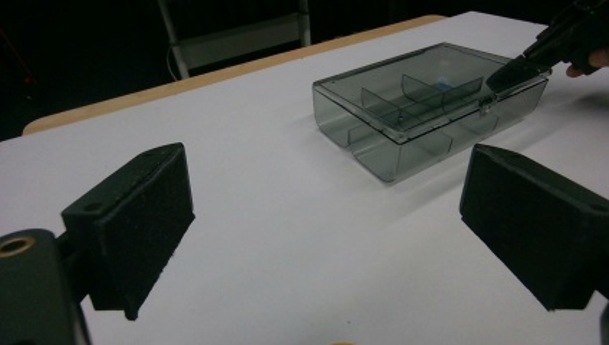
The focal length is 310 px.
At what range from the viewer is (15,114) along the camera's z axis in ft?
4.644

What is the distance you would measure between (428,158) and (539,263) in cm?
19.1

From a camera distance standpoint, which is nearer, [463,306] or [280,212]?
[463,306]

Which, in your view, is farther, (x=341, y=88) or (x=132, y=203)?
(x=341, y=88)

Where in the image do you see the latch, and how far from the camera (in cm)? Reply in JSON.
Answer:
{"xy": [486, 108], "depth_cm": 25.4}

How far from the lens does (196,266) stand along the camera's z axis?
0.209m

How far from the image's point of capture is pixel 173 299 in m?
0.192

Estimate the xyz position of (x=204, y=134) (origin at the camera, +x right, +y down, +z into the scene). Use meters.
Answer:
(-0.110, -0.042, 0.344)

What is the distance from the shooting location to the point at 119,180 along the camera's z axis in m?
0.073

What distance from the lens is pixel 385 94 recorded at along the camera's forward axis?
362 mm

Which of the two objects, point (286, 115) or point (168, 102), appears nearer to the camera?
point (286, 115)

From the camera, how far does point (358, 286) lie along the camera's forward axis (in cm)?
18.9

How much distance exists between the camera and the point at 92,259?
6.2 cm

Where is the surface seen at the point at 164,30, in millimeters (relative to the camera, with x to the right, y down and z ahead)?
(-755, -764, 1669)

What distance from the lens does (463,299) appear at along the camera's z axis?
178 millimetres

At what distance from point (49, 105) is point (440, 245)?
2038 millimetres

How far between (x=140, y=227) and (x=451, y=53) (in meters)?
0.378

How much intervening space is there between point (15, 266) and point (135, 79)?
6.473ft
